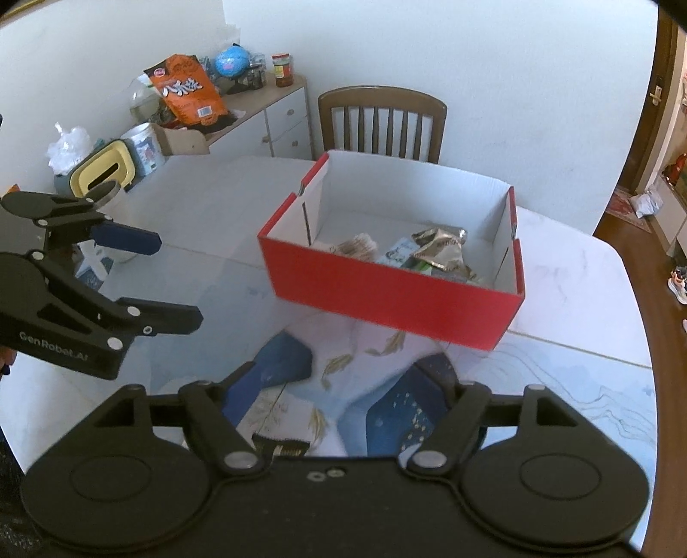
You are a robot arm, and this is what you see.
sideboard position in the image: column 275, row 125
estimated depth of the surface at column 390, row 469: 5.4 centimetres.
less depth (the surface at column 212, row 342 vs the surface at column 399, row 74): The surface at column 212, row 342.
